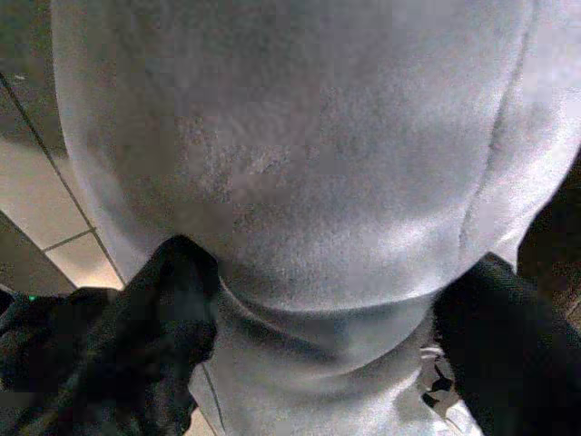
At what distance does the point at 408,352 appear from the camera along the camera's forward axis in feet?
0.290

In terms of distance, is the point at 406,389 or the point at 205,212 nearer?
the point at 205,212

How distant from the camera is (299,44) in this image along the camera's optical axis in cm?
5.2

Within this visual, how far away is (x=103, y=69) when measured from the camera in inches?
2.47

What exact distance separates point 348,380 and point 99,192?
78 millimetres

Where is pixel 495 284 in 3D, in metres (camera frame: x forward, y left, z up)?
(0.065, -0.036, -0.012)

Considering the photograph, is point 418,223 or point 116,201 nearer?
point 418,223

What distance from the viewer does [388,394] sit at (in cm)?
9.5

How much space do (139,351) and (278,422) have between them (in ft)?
0.191

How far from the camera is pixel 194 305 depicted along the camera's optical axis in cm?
6.7

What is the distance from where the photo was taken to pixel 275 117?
55 millimetres

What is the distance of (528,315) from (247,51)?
0.204ft

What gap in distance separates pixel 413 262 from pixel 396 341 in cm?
2.3

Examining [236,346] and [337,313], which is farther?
[236,346]

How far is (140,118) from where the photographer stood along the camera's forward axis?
62mm

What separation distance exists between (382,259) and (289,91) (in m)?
0.032

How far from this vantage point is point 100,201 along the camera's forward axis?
96 mm

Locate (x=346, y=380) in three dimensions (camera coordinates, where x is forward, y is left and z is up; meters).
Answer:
(0.092, -0.014, -0.041)

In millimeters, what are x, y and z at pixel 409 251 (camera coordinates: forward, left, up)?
(64, -21, -6)

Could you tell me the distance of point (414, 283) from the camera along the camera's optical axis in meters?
0.069
